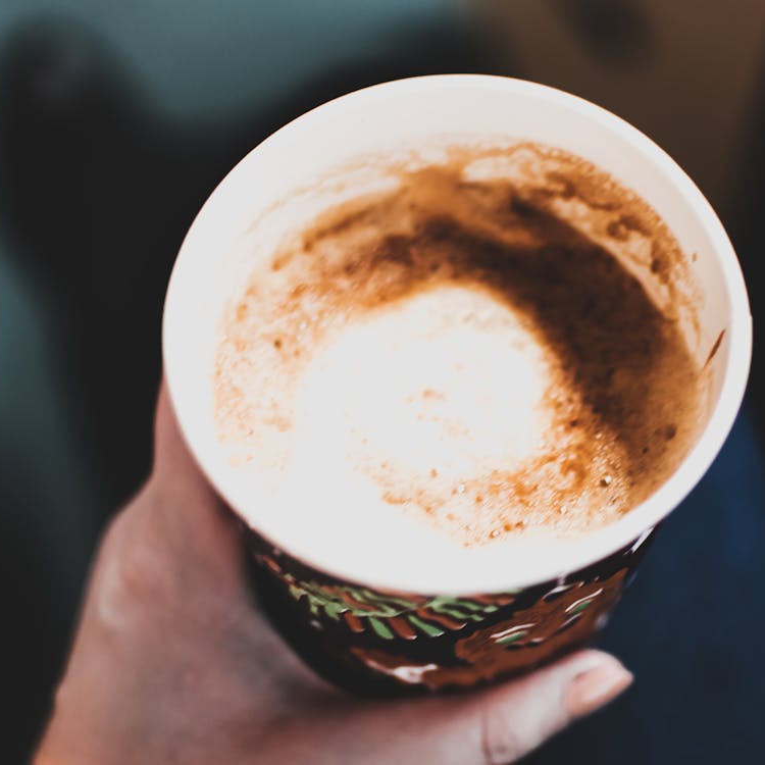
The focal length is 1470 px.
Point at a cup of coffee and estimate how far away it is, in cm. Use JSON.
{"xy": [452, 373], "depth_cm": 25.7}
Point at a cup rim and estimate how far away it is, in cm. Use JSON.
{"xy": [579, 546], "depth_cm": 20.5}
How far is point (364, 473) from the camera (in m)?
0.25
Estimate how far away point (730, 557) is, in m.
0.31
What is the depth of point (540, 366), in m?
0.26
